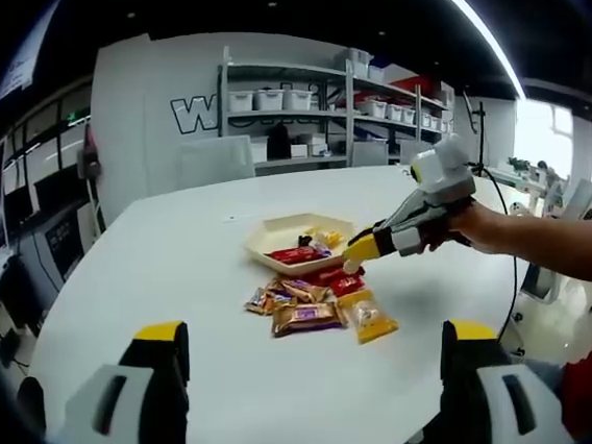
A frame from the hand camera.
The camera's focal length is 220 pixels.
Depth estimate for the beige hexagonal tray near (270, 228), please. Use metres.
I'd estimate 0.481 metres.

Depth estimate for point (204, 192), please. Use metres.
I'd estimate 0.966 metres.

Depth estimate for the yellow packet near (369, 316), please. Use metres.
I'd estimate 0.230 metres.

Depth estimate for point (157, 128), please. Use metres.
I'd estimate 2.032 metres.

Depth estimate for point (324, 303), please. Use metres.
I'd estimate 0.258 metres.

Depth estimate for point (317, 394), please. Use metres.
I'd estimate 0.157 metres.

